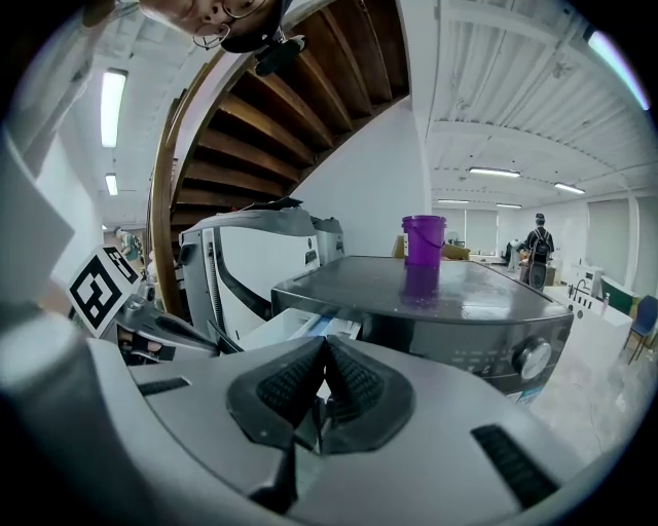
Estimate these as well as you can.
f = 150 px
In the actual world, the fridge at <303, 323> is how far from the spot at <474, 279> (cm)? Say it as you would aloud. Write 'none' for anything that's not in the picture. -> none
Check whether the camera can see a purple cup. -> Yes
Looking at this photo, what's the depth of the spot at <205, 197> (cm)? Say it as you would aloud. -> One hundred sixteen centimetres
